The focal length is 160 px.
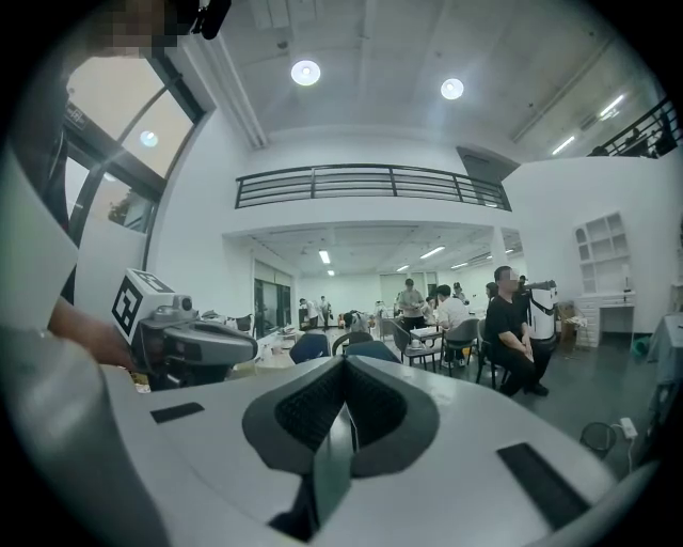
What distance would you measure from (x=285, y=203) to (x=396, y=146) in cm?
336.4

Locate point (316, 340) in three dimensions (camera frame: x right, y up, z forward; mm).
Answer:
(-289, -700, 1666)

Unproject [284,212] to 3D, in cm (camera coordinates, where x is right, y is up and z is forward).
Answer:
(-110.0, 119.1, 280.7)

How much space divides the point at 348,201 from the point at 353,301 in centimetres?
497.2

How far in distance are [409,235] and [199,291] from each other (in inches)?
195.12

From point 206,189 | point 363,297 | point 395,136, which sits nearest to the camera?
point 206,189

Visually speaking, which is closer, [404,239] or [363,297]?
[404,239]

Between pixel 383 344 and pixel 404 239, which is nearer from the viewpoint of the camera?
pixel 383 344

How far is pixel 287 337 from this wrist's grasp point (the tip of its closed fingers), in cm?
612.7

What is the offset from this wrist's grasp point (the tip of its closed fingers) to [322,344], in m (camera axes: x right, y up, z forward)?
(-0.204, -0.664, 1.490)

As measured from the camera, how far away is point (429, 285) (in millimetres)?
7277

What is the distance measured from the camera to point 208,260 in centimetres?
245.4

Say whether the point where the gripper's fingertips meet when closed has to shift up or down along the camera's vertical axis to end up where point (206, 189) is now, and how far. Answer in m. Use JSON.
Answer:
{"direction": "up", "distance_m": 1.657}

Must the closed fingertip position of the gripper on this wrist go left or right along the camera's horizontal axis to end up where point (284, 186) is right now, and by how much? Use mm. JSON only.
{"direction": "left", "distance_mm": 1288}

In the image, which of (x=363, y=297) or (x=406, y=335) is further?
(x=363, y=297)

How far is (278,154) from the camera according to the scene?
3497 millimetres

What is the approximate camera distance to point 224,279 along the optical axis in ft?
9.539

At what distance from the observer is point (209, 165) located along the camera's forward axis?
2.210 m

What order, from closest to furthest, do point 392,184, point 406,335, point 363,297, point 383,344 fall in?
point 383,344, point 406,335, point 392,184, point 363,297

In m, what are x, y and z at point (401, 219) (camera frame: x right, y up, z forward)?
(1.077, 1.031, 2.777)

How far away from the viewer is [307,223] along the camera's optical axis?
2.785m

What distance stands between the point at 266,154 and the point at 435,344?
6.123 meters

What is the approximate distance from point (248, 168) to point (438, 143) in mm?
5508

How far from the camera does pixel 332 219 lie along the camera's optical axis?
2764 mm

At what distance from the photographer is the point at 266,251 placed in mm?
4701

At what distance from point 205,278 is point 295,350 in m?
2.203

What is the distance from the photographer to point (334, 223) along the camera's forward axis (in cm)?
284.4
